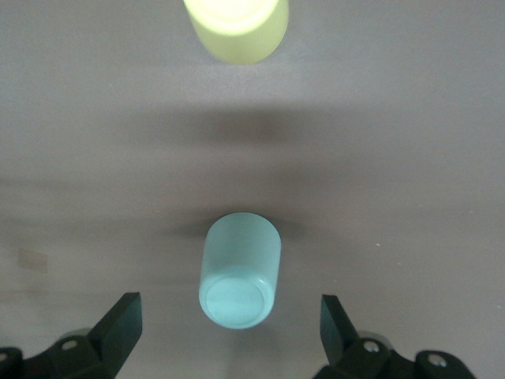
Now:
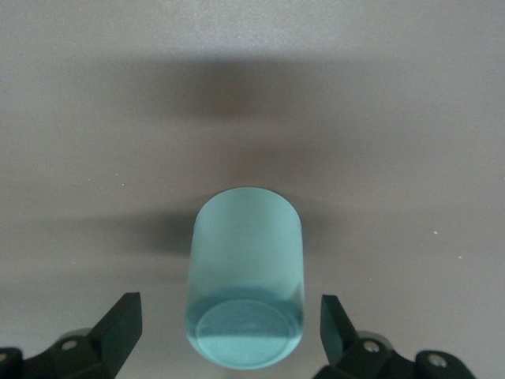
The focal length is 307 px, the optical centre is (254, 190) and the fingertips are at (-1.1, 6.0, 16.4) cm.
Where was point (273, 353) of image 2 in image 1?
[254, 315]
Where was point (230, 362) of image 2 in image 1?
[227, 322]
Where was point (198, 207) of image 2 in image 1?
[208, 227]
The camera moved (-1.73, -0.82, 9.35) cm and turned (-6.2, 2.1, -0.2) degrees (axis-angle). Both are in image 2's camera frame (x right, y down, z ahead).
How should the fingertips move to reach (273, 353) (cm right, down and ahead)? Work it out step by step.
In image 1: (254, 315)
Lens distortion: small
With the camera's turn undone = (254, 315) rotated by (6.2, -2.1, 0.2) degrees = (243, 278)
Parallax in y = 278 - 353 = -75 px
Pixels from centre = 278 - 190 = 88 px
Depth = (focal length × move down - pixels from centre × move ahead) / parallax = (307 × (-0.82) - 88 × 9.35) / (-75) = (-251.74 - 822.8) / (-75) = -1074.54 / (-75) = 14.3 cm
Right of the camera = (x - centre x) × depth / focal length = (273 - 254) × 14.3 / 307 = 0.9 cm
Down from the camera = (y - centre y) × depth / focal length = (353 - 190) × 14.3 / 307 = 7.6 cm
Offset = (right, down, depth) - fingertips = (0.9, 7.6, 14.3) - (-1.1, 6.0, 16.4) = (2.0, 1.6, -2.1) cm
Is that point where the fingertips would close? maybe
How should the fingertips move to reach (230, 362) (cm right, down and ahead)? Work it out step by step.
In image 1: (227, 322)
Lens distortion: small
With the camera's turn undone = (227, 322) rotated by (6.2, -2.1, 0.2) degrees = (217, 285)
Parallax in y = 285 - 362 = -77 px
Pixels from centre = 285 - 190 = 95 px
Depth = (focal length × move down - pixels from centre × move ahead) / parallax = (307 × (-0.82) - 95 × 9.35) / (-77) = (-251.74 - 888.25) / (-77) = -1139.99 / (-77) = 14.8 cm
Right of the camera = (x - centre x) × depth / focal length = (230 - 254) × 14.8 / 307 = -1.2 cm
Down from the camera = (y - centre y) × depth / focal length = (362 - 190) × 14.8 / 307 = 8.3 cm
Offset = (right, down, depth) - fingertips = (-1.2, 8.3, 14.8) - (-1.1, 6.0, 16.4) = (-0.1, 2.3, -1.6) cm
Is that point where the fingertips would close? no
